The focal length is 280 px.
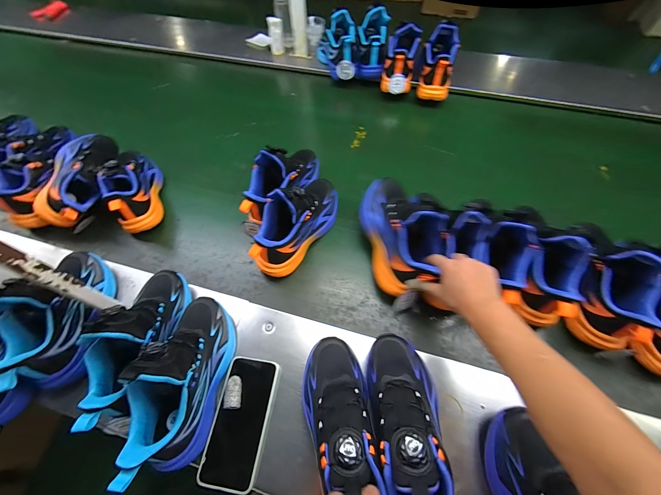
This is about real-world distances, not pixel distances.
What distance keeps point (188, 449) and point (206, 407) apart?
4.8 cm

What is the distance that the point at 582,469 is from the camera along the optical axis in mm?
229

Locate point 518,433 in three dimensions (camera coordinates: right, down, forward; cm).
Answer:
(24.1, 23.9, 36.1)

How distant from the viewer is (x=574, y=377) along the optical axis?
262 millimetres

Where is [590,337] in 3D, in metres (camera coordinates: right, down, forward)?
(0.417, 0.144, 0.452)

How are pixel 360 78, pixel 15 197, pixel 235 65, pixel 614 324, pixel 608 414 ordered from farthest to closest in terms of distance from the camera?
pixel 235 65 > pixel 360 78 > pixel 15 197 > pixel 614 324 > pixel 608 414

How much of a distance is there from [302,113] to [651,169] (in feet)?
3.13

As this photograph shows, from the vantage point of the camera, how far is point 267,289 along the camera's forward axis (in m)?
0.54

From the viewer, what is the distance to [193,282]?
552mm

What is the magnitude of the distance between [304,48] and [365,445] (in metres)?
1.09

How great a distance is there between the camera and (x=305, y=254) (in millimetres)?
571

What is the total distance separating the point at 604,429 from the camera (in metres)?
0.23

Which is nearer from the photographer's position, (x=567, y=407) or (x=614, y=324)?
(x=567, y=407)

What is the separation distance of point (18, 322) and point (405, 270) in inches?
23.23

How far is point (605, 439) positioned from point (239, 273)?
0.53 metres

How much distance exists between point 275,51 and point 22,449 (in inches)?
59.25

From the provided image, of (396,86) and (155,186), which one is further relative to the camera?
(396,86)

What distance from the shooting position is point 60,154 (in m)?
0.62

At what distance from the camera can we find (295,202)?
0.48 metres

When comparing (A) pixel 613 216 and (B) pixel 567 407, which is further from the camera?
(A) pixel 613 216

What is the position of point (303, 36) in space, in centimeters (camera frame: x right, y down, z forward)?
(-8.8, -68.2, 91.0)

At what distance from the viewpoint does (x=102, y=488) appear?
0.91 metres

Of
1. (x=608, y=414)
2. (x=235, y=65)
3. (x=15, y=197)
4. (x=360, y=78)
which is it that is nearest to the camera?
(x=608, y=414)
